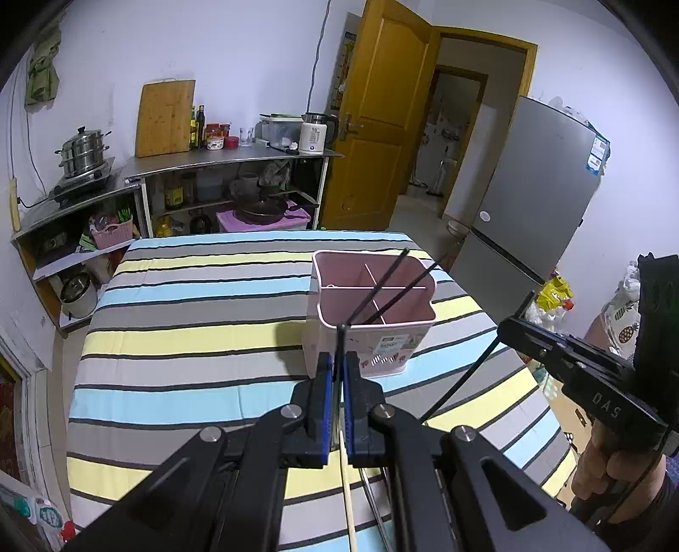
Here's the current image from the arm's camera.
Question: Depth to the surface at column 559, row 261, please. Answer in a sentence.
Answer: The camera's distance to the surface at column 559, row 261 comes out to 106.2 centimetres.

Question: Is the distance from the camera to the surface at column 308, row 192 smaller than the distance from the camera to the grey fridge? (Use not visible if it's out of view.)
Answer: nope

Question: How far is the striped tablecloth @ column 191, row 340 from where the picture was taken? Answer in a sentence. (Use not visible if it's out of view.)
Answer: The camera sees the striped tablecloth @ column 191, row 340 at a depth of 32.6 centimetres.

